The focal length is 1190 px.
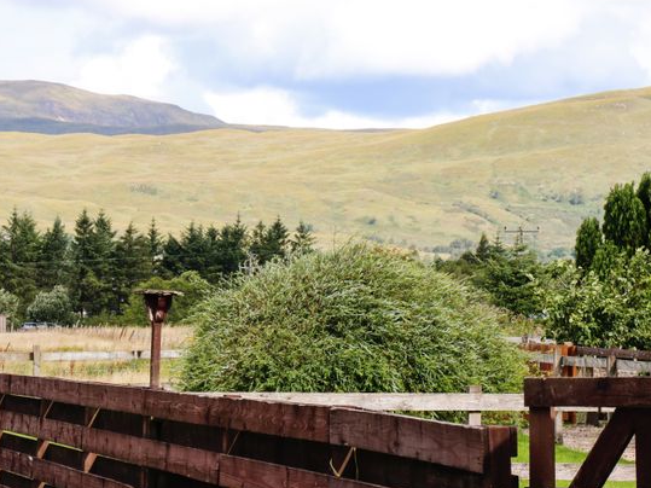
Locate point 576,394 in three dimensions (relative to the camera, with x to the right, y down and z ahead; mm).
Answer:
(1086, 650, 5174)

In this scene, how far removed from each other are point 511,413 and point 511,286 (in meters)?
35.1

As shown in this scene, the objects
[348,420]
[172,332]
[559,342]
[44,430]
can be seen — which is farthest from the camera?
[172,332]

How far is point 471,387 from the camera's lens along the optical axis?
14.1 metres

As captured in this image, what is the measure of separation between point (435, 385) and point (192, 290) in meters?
56.1

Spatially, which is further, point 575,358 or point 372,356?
point 575,358

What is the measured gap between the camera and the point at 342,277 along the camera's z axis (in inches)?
658

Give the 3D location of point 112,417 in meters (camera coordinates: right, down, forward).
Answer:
(-1.76, 1.44, 9.89)

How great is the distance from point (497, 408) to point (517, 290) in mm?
41500

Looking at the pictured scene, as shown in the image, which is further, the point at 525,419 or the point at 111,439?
the point at 525,419

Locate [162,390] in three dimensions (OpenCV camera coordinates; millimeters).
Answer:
(-1223, 1101, 8958)

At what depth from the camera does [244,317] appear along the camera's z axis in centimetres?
1659

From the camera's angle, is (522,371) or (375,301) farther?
(522,371)

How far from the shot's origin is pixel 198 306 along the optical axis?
60.3 feet

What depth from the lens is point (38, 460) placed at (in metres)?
11.1

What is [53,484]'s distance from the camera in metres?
10.7

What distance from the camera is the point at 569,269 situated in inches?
1175

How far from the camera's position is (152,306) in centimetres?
1202

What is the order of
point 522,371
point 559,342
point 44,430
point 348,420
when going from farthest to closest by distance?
point 559,342, point 522,371, point 44,430, point 348,420

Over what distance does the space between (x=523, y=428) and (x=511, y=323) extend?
2040cm

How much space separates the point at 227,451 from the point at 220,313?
935cm

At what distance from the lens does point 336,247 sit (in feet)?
58.9

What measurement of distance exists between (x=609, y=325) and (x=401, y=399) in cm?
1532
